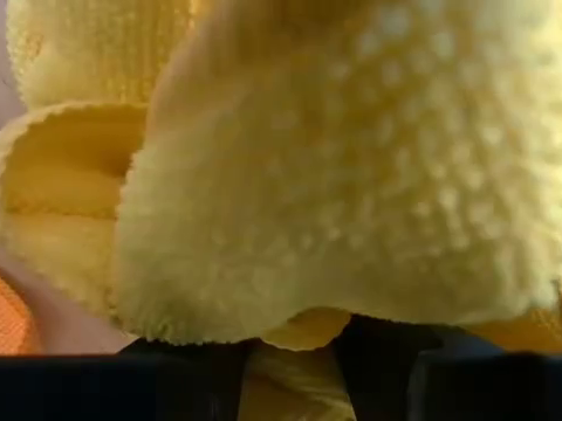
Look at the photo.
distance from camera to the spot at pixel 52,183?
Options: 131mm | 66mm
66mm

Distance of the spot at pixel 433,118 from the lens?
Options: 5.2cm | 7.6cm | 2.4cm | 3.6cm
5.2cm

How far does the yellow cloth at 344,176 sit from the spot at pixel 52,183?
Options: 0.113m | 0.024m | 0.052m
0.052m

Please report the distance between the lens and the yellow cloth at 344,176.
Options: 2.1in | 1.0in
2.1in

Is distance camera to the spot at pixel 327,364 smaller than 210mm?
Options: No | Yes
Yes

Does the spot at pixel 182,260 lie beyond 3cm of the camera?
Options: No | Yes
Yes

